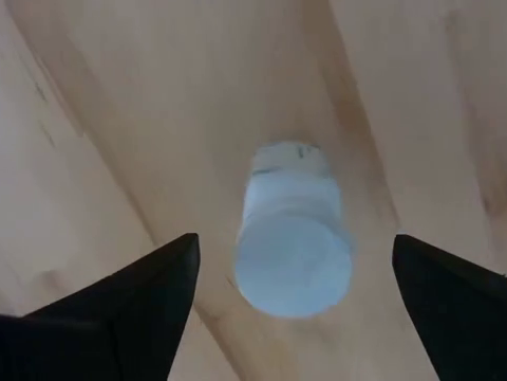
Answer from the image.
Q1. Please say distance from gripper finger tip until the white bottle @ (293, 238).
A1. Measured from the fingertips, the white bottle @ (293, 238) is 7 millimeters away.

